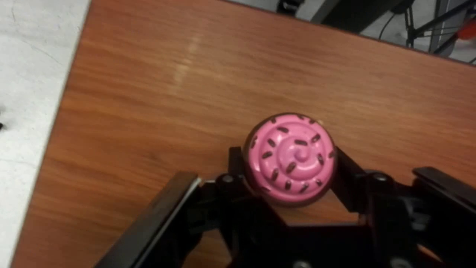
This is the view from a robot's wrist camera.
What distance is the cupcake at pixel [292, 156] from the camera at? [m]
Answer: Looks like 0.128 m.
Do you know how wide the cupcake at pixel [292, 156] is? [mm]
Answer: Maybe 46 mm.
